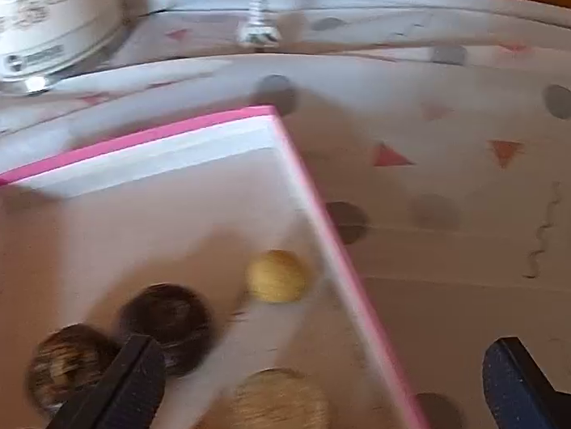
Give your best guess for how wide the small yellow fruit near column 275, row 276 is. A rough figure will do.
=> 0.03 meters
